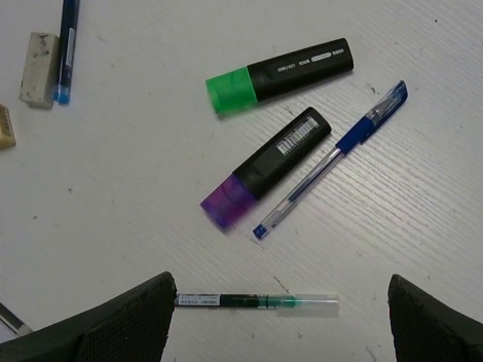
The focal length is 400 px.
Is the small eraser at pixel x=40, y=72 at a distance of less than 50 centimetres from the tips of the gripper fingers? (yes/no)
Yes
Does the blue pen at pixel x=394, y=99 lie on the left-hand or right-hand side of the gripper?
right
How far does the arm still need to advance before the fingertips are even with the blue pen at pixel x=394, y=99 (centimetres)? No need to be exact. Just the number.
17
